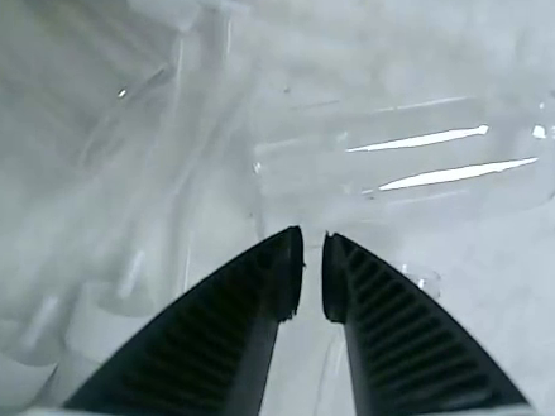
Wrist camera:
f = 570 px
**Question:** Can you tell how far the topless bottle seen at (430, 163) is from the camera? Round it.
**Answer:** 20 cm.

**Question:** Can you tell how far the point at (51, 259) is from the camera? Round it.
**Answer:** 20 cm.

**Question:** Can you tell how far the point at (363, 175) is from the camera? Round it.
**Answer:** 20 cm.

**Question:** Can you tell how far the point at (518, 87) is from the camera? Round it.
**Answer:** 20 cm.

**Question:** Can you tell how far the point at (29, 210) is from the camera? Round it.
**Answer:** 19 cm.

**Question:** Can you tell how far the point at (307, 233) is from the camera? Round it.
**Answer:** 20 cm.

